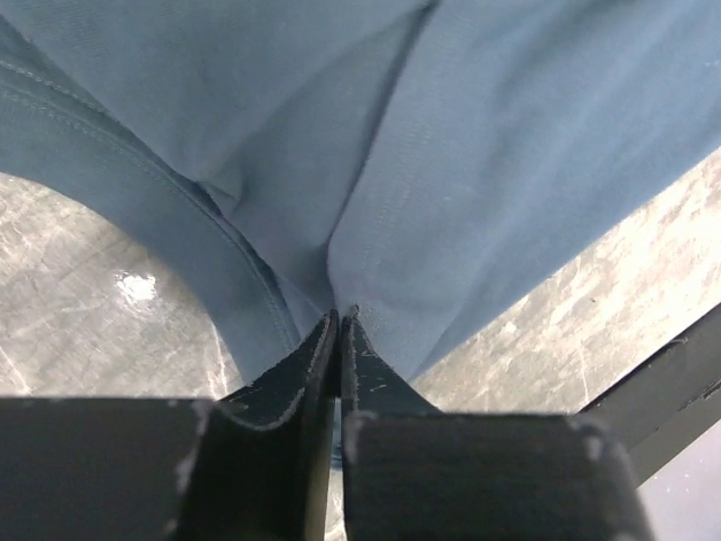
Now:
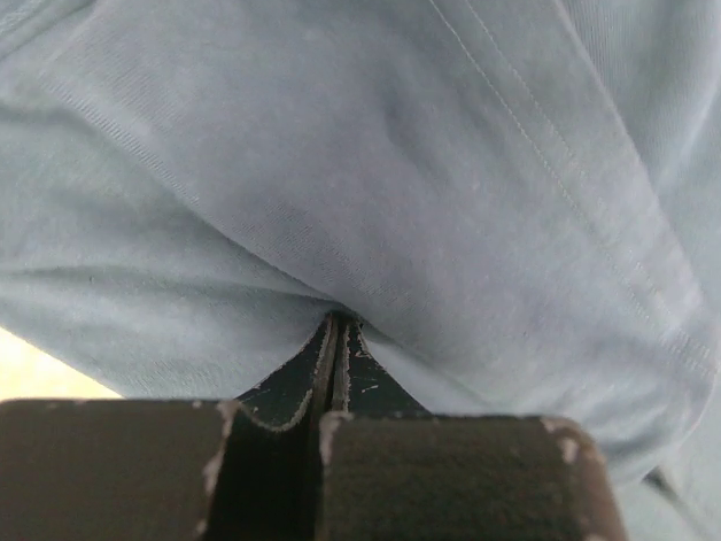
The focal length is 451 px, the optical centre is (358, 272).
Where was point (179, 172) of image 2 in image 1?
out of view
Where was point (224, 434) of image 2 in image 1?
on the gripper
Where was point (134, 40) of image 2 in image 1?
out of view
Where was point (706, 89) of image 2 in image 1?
out of view
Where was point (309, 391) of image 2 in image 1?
on the gripper
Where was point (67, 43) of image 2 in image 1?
out of view
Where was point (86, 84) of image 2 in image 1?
out of view
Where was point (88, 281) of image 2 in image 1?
out of view
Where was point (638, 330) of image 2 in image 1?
out of view
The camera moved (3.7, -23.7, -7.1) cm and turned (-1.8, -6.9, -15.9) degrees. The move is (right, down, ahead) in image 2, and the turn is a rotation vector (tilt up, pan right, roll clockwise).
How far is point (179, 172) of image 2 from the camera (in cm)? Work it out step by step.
Match in image 1: out of view, so can't triangulate
Estimated depth ≈ 11.7 cm
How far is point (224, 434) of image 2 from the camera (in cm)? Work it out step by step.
Match in image 1: it moves with the camera, so can't triangulate
Estimated depth ≈ 3.6 cm
